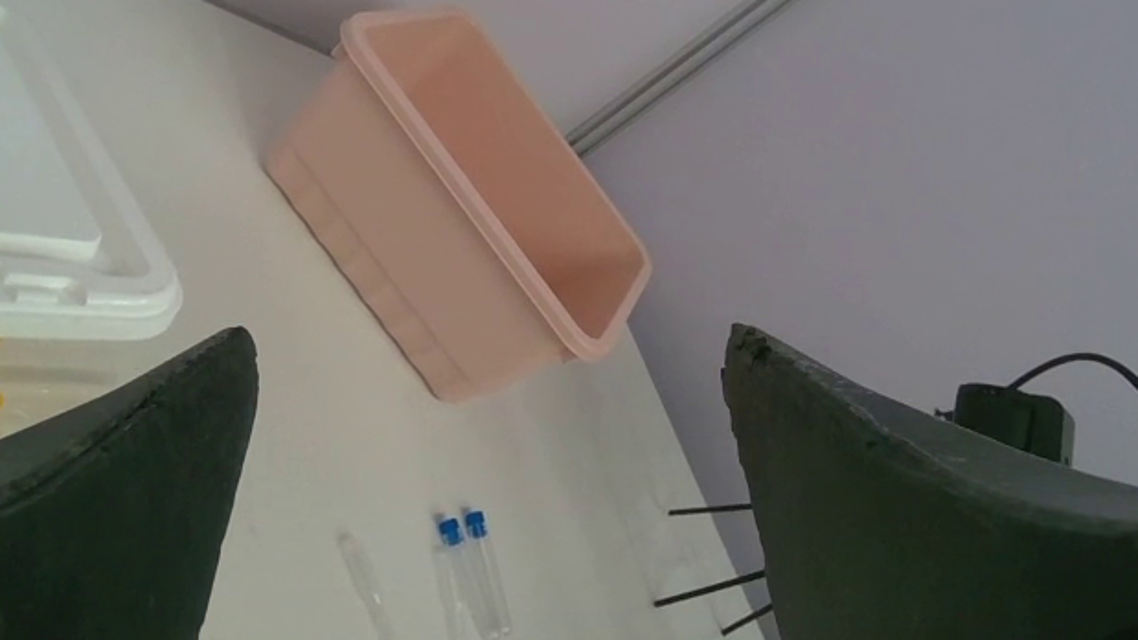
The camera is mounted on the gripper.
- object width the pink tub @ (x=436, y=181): 26 cm
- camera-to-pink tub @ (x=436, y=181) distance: 53 cm
